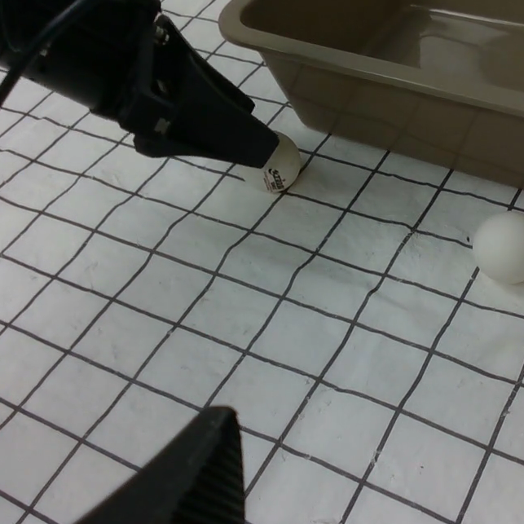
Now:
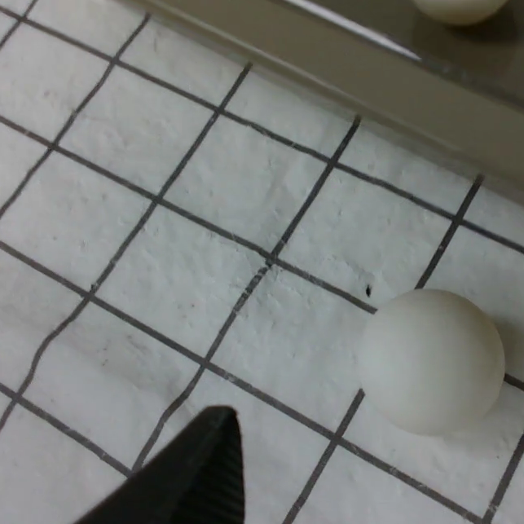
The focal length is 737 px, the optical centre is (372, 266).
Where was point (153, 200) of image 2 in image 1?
[344, 210]
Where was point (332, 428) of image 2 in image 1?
[458, 296]
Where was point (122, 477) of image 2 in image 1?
[347, 324]
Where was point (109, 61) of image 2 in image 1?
[311, 154]
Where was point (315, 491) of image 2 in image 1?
[453, 320]
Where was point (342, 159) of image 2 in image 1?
[445, 186]
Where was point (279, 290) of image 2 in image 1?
[420, 242]
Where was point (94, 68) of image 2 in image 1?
[303, 157]
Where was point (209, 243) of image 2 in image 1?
[378, 225]
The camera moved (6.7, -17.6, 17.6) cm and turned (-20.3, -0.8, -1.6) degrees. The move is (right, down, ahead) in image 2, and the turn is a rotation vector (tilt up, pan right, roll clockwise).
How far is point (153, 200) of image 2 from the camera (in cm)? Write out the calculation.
In image 1: (344, 210)
Lens distortion: small
With the camera's turn undone = (344, 210) rotated by (20.3, 0.8, 1.6) degrees = (358, -73)
Parallax in y = -73 - 200 = -273 px
Pixels from centre = -73 - 266 = -339 px
Depth = (focal length * move down - pixels from centre * move ahead) / parallax = (737 * (-17.6) - (-339) * 17.6) / (-273) = (-12971.2 - (-5966.4)) / (-273) = -7004.8 / (-273) = 25.7 cm
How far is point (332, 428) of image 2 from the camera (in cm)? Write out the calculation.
In image 1: (458, 296)
Lens distortion: small
With the camera's turn undone = (458, 296) rotated by (20.3, 0.8, 1.6) degrees = (476, 30)
Parallax in y = 30 - 428 = -398 px
Pixels from centre = 30 - 266 = -236 px
Depth = (focal length * move down - pixels from centre * move ahead) / parallax = (737 * (-17.6) - (-236) * 17.6) / (-398) = (-12971.2 - (-4153.6)) / (-398) = -8817.6 / (-398) = 22.2 cm
